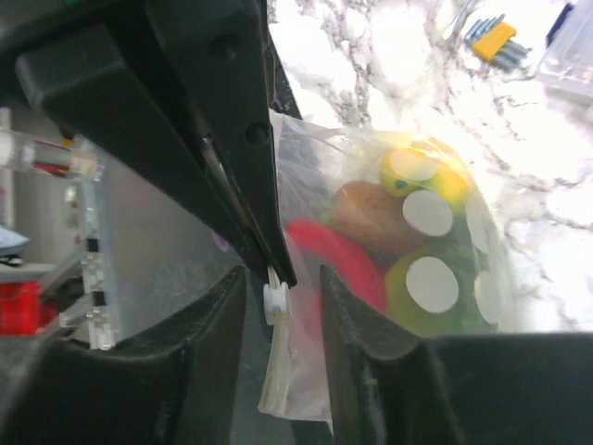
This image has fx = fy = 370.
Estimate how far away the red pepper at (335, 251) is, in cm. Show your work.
Actual size ≈ 6.3 cm
Opposite edges: (296, 219), (385, 292)
Apparent size = √((385 - 296)² + (292 - 219)²) = 115 px
Distance = focal length × actual size / apparent size = 370 × 6.3 / 115 = 20.3 cm
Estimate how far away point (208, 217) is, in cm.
12.5
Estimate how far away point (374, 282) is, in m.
0.197
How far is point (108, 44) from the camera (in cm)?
7.3
